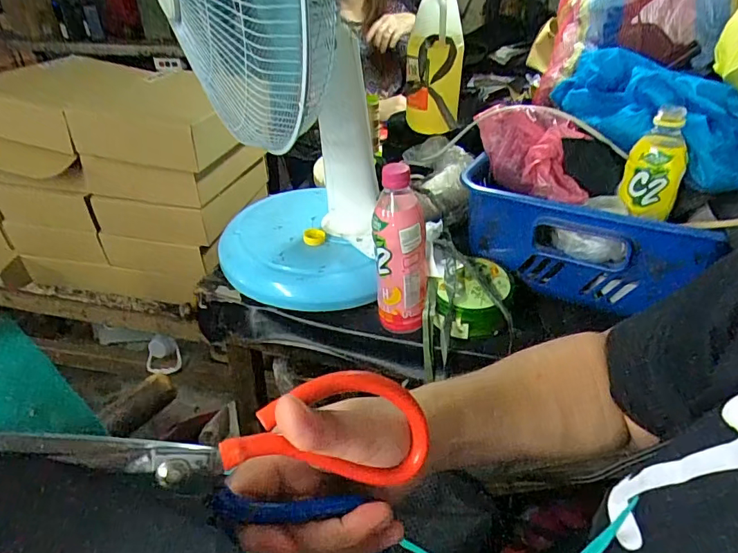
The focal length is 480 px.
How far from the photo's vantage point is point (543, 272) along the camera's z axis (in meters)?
0.598

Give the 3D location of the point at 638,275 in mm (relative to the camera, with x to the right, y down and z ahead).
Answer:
(299, -1, 532)

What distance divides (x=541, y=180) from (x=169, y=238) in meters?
0.617

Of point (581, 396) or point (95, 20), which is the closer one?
point (581, 396)

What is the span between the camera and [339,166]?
2.172 feet

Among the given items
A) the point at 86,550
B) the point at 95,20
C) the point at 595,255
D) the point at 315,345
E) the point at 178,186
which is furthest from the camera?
the point at 95,20

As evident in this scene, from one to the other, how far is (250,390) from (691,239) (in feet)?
2.038

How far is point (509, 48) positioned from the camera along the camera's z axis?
153.4cm

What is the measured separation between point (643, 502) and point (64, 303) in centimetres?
113.6

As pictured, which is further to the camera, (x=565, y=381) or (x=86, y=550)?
(x=565, y=381)

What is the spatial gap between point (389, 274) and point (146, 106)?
1.445 feet

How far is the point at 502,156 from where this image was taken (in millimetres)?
631

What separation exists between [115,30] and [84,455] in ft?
8.195

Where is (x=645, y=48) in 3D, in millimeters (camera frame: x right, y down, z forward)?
(400, -330, 687)

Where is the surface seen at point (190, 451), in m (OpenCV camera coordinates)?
(-0.074, 0.072, 0.203)

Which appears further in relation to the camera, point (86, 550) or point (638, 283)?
point (638, 283)

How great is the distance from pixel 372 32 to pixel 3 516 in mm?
1292

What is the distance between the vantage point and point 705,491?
19.7cm

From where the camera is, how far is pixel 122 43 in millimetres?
2196

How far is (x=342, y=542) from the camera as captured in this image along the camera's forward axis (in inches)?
9.07

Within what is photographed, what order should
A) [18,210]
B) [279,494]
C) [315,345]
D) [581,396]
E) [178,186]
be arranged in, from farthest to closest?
[18,210] > [178,186] > [315,345] > [581,396] > [279,494]

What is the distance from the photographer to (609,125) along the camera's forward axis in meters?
0.617

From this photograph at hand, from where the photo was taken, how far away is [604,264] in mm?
542
